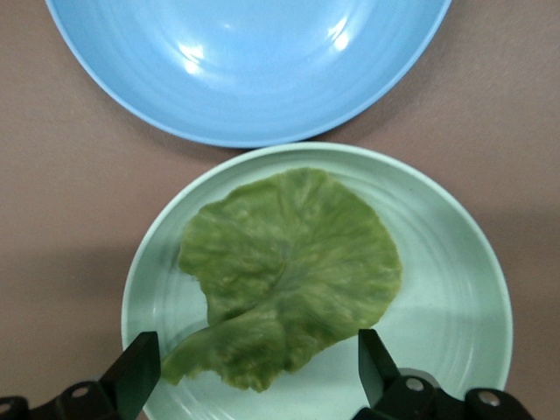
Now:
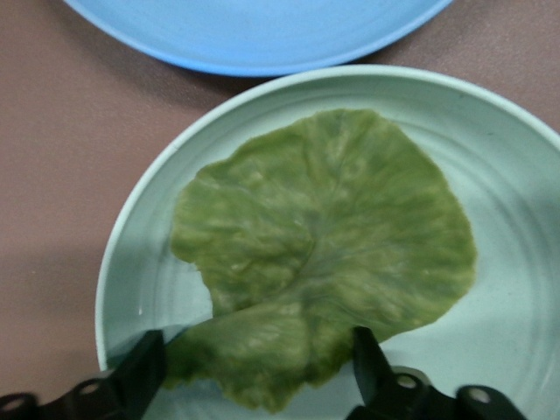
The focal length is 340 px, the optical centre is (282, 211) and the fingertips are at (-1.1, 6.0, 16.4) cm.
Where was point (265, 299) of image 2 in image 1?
[247, 304]
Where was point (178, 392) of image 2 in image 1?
[184, 380]
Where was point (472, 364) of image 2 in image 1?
[405, 348]
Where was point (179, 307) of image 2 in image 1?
[182, 307]
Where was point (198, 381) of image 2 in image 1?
[200, 371]
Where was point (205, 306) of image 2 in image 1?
[202, 308]
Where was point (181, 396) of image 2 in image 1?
[187, 383]
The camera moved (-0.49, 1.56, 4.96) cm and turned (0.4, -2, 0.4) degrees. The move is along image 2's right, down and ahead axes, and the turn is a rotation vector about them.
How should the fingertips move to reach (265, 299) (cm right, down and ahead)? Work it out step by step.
Match in image 1: (247, 304)
Lens distortion: small
Without the rotation = (247, 304) rotated by (-0.4, 2, -0.4) degrees = (260, 306)
Disparity in y = 306 − 299 = 7 px, too small to triangulate
Estimated depth ≈ 14.1 cm
Right of the camera = (x − centre x) × depth ÷ focal length = (265 − 282) × 14.1 ÷ 340 = -0.7 cm
Down from the camera = (y − centre y) × depth ÷ focal length = (299 − 211) × 14.1 ÷ 340 = 3.6 cm
Offset = (right, down, depth) − fingertips = (-0.7, 3.6, 14.1) − (-1.1, 6.0, 16.4) = (0.4, -2.4, -2.3) cm
Between the fingers? no
